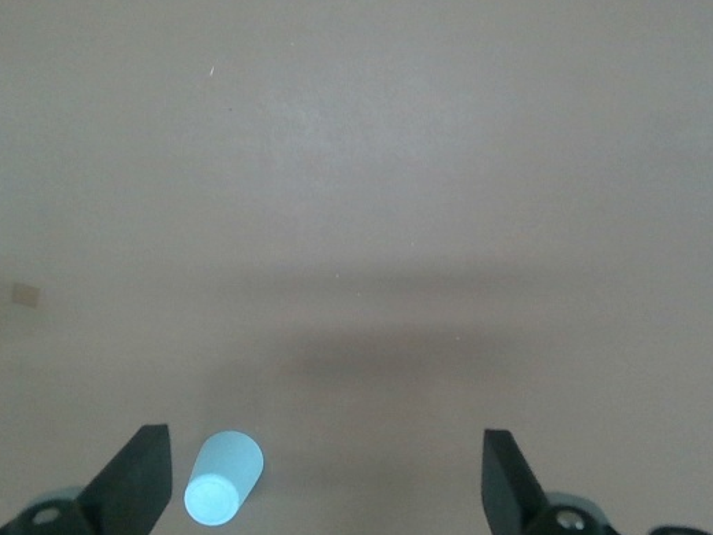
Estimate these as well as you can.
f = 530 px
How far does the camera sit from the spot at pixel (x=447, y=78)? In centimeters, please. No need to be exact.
56 centimeters
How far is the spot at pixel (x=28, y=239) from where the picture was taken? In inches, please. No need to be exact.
24 inches
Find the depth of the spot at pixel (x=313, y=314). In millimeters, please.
605 millimeters
